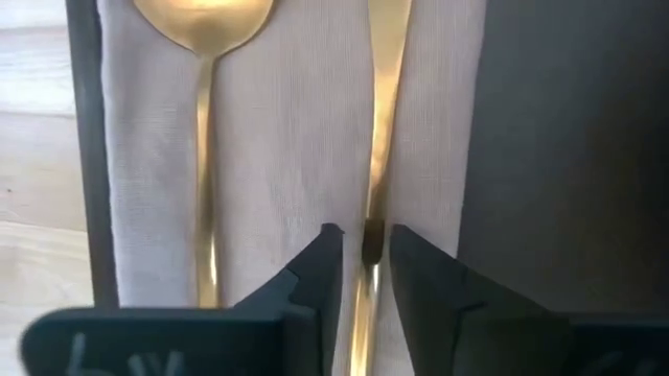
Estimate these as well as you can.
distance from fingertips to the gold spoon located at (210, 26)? approximately 9 cm
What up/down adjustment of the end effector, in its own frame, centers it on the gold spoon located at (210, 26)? 7 cm up
